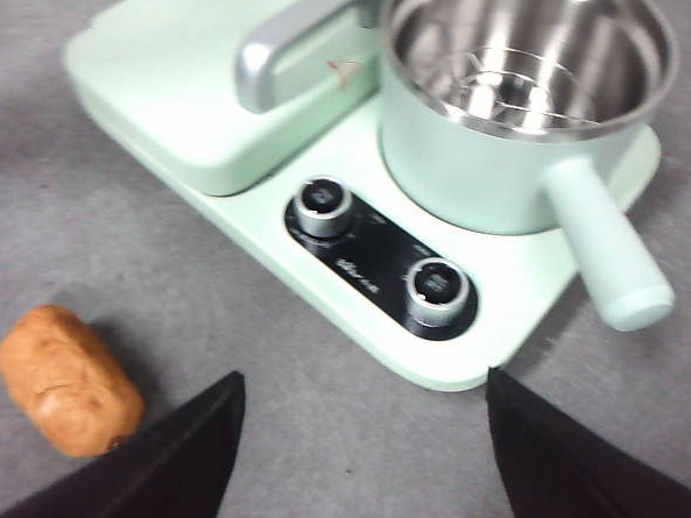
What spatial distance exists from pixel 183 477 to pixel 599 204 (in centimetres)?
22.7

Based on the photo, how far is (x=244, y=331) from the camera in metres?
0.352

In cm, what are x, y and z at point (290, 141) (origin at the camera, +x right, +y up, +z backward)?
(-3.6, 7.7, -34.4)

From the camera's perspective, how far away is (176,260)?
0.382 meters

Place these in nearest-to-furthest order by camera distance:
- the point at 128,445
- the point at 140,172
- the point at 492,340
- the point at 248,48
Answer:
the point at 128,445
the point at 492,340
the point at 248,48
the point at 140,172

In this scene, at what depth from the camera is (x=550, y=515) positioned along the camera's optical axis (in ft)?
0.290

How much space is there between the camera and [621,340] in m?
0.340

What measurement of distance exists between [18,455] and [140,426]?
0.230ft

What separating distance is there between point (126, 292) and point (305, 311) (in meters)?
0.125

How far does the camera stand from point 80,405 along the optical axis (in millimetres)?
284

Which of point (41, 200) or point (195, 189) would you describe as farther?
point (41, 200)

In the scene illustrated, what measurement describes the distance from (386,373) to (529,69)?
0.722 feet

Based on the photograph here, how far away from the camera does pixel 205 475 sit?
0.099 metres

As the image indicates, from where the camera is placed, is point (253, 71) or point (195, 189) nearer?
point (253, 71)

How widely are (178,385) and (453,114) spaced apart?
0.231 m

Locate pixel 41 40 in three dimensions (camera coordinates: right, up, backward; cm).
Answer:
(-29.4, 21.3, -52.2)

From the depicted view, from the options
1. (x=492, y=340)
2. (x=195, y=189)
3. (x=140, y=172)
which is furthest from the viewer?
(x=140, y=172)

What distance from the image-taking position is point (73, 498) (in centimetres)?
7.4

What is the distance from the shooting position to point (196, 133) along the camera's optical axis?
0.323 meters

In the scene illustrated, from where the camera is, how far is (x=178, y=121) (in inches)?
12.94

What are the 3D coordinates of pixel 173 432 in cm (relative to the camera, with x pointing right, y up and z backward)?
(-3.0, -3.0, -9.3)

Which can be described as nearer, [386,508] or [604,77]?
[386,508]

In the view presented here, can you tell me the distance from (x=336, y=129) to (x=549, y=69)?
146 millimetres
